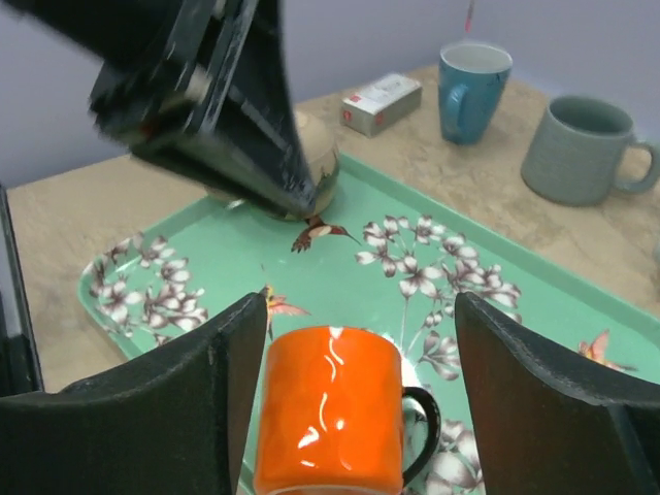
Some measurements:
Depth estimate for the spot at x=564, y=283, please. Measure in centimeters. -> 38.8 centimeters
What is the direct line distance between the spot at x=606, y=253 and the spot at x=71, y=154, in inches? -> 24.3 inches
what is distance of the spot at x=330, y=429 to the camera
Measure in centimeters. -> 22.9 centimeters
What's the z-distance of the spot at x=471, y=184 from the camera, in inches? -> 20.0 inches
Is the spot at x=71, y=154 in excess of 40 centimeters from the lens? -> Yes
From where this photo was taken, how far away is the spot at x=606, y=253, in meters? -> 0.426 meters
